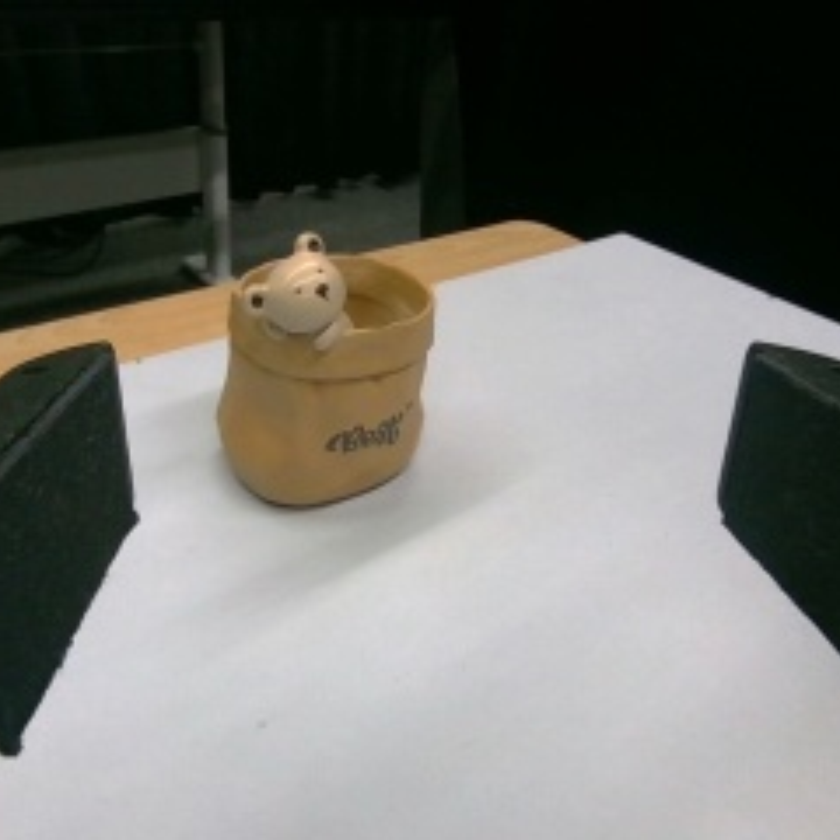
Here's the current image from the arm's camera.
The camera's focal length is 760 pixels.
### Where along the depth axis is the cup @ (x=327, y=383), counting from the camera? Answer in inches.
About 10.7 in.

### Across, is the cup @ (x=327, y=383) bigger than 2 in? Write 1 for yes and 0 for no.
1

